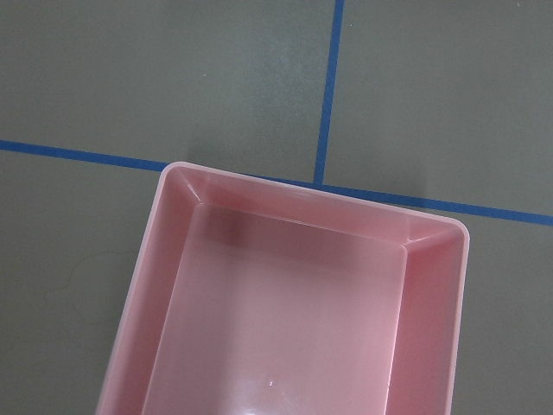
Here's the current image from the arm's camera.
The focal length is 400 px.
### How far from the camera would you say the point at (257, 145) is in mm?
Around 424 millimeters.

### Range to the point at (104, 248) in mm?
Around 398 millimeters.

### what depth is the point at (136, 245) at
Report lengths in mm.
Around 399 millimeters.

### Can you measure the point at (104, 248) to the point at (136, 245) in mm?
Around 32 millimeters.

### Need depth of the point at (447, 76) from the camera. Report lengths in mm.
Around 450 millimeters.

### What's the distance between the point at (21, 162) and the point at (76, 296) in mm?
Around 150 millimeters.

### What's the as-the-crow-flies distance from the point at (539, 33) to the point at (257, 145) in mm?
Around 359 millimeters.

